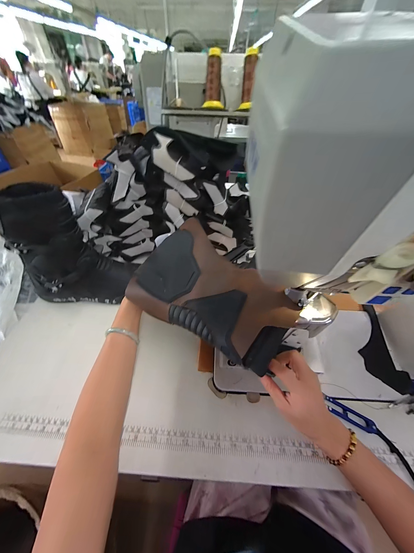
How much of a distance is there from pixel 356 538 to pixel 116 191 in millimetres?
852

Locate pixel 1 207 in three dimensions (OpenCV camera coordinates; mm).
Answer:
(-340, -114, 338)

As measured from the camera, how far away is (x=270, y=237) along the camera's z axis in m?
0.133

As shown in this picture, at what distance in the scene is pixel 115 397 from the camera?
302mm

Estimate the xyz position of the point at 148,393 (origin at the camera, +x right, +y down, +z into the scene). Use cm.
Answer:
(-10.8, 21.6, 37.9)

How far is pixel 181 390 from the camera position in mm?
381

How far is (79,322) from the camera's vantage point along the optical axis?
49.5 cm

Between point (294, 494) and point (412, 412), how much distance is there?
11.87 inches

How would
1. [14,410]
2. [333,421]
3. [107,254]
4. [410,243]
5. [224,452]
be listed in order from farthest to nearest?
[107,254]
[14,410]
[224,452]
[333,421]
[410,243]

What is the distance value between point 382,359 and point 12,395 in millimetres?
723

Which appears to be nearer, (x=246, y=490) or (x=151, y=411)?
(x=151, y=411)

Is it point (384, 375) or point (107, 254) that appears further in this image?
point (107, 254)

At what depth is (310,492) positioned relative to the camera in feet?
1.424

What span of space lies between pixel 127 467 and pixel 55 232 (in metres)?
0.414

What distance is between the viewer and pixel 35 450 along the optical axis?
328 mm

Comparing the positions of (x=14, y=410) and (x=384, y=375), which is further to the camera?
(x=384, y=375)

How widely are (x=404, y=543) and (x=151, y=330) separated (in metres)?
0.462

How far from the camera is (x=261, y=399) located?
374 millimetres

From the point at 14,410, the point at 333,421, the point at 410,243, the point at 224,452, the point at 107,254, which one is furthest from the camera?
the point at 107,254

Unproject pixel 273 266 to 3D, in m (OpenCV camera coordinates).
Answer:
(0.050, -0.007, 0.155)

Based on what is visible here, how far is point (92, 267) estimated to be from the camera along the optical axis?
470mm

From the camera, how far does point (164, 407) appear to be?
36.4cm

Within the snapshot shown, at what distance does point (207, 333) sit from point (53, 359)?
1.198 feet
